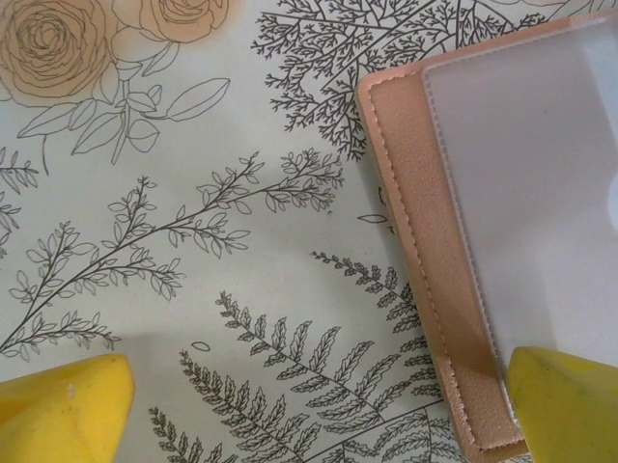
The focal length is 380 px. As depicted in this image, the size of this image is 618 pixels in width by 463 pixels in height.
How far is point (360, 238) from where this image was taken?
0.104m

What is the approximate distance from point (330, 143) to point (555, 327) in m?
0.079

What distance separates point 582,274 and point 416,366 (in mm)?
51

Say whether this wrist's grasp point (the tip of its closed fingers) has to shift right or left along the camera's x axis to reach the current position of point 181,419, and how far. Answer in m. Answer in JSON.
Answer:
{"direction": "left", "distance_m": 0.039}

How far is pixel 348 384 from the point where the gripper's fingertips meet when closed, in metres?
0.014

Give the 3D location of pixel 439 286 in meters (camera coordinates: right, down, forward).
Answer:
(0.034, 0.015, 0.101)

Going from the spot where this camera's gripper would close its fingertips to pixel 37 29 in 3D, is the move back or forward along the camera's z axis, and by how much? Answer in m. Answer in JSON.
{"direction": "forward", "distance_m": 0.017}

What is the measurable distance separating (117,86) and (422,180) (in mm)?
92

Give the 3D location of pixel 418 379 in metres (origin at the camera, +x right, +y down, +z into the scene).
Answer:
(0.029, 0.040, 0.102)

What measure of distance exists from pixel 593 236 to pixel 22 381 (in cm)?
14.1

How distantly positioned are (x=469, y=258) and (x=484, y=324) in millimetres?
18

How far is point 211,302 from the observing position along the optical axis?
4.15 inches

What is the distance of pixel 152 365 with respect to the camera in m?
0.106

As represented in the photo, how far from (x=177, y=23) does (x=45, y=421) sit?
0.343 ft

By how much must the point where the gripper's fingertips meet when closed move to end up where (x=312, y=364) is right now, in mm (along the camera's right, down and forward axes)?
(-2, 2, 10)

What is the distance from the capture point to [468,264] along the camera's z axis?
101 millimetres

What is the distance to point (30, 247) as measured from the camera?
0.356ft

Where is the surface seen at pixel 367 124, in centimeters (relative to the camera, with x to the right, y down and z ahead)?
(1.5, -2.9, 10.2)

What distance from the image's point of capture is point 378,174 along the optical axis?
10.5 centimetres

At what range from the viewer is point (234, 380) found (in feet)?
0.342

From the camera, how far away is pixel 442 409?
0.102m

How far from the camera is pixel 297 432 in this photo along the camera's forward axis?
0.103 m
